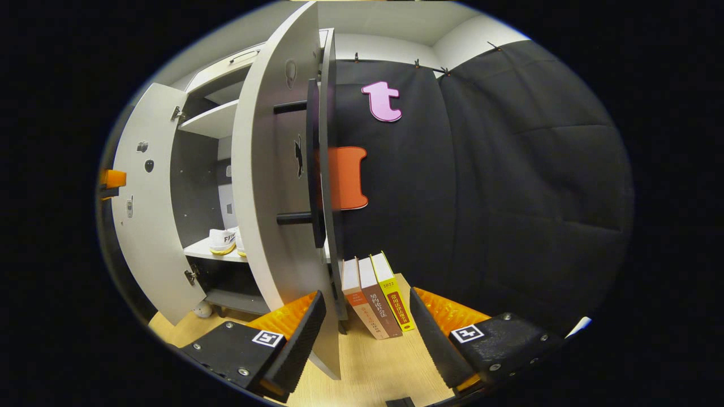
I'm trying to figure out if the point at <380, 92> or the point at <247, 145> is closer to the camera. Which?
the point at <247, 145>
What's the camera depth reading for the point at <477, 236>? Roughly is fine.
around 74 centimeters
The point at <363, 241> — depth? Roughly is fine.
around 75 centimeters
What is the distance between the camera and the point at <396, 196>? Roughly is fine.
around 75 centimeters
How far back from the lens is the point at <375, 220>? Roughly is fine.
around 75 centimeters
